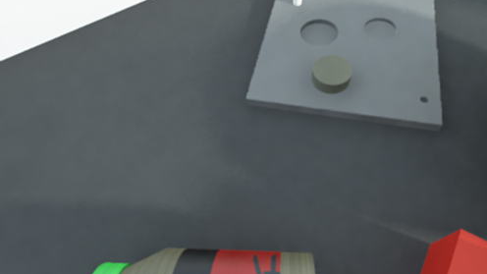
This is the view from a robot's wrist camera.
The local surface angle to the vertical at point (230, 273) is 64°.
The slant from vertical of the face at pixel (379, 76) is 90°.
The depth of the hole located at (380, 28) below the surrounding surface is 3 mm.
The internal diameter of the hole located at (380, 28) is 25 mm.
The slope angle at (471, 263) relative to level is 0°.
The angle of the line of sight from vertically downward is 30°.
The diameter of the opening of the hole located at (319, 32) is 31 mm.
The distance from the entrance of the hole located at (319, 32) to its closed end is 5 mm.
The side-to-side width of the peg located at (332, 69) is 28 mm.
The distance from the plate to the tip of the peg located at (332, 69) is 10 mm.
